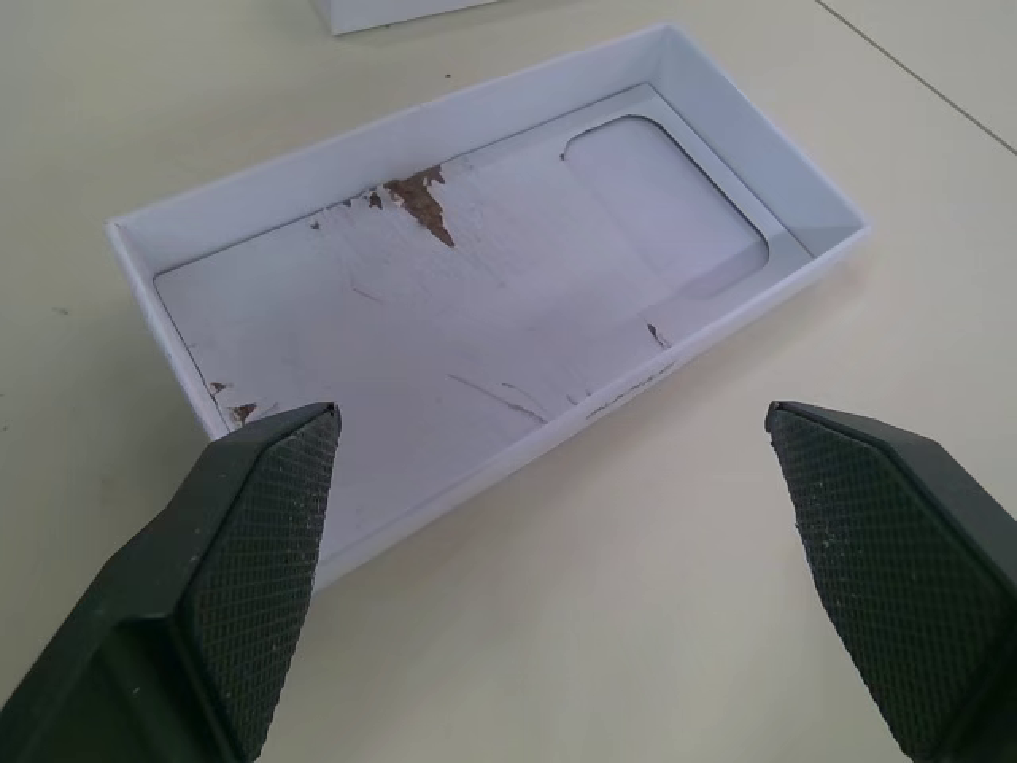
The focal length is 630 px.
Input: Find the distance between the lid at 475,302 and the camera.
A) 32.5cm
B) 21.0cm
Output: B
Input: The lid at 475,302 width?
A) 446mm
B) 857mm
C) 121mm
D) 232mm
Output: C
